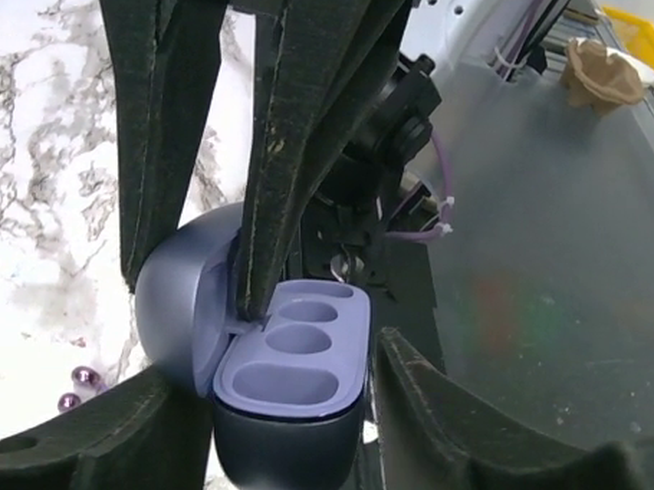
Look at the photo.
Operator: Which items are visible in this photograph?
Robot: Black gripper fingers, an open lavender case, shiny beads, purple cables, a brown cup-like object
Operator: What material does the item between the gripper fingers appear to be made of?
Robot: It appears to be made of plastic.
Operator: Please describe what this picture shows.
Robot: Black robotic fingers are positioned around an open, lavender-grey case with a rounded lid and several recesses, beside a white surface with grey veining and a grey surface.
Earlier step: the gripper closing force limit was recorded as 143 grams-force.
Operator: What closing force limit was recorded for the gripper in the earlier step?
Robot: The recorded closing force limit was 143 grams-force.
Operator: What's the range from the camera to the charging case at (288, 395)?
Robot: 3.9 in
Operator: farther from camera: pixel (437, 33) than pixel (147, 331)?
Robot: Yes
